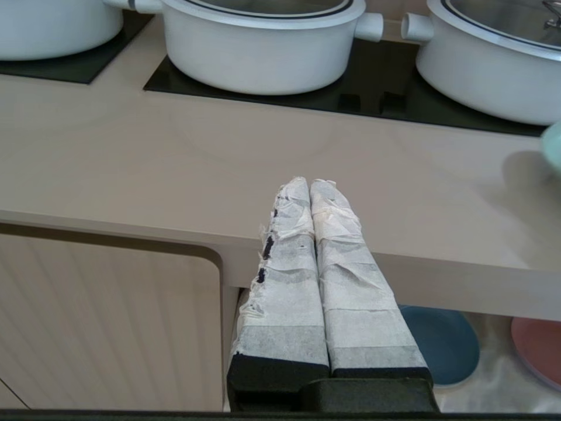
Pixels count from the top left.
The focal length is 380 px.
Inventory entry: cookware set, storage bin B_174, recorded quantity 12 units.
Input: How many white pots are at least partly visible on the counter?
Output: Three white pots are at least partly visible.
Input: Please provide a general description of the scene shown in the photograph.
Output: The photograph shows a pale kitchen-style counter with white cookware resting on black panels along its rear portion. Beneath the counter are a ribbed, light-coloured panel on the left and an open space containing blue and pink round dishes on the right. A gripper with two tape-wrapped fingers extends into the foreground.
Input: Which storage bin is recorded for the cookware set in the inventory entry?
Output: Storage bin B_174.
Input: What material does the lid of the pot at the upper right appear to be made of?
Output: The lid appears to be made largely of transparent glass.
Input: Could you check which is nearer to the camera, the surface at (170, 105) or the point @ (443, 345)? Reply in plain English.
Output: Comparing how far the surface at (170, 105) and the point @ (443, 345) are from the camera, the nearer is the surface at (170, 105).
